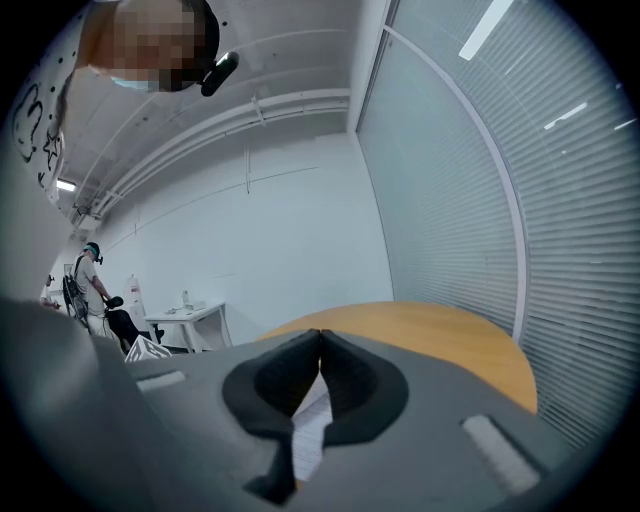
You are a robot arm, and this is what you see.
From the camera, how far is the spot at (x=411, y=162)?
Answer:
Close to 0.78 meters.
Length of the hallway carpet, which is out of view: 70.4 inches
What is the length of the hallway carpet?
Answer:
70.4 inches
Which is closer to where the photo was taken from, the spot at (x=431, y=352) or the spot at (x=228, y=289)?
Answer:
The spot at (x=431, y=352) is closer.
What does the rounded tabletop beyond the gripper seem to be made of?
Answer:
Wood or wood-look laminate
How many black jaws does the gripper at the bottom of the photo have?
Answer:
Two
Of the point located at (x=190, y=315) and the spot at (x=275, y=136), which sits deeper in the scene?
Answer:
I think the spot at (x=275, y=136).
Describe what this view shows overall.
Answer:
A fisheye view looks out past a grey gripper with black jaws into a plain room with white walls. A person with a blurred face leans in at the upper left, and another person stands in the background near white furniture. A rounded wood-coloured tabletop lies ahead, with glass panels and blinds on the right.
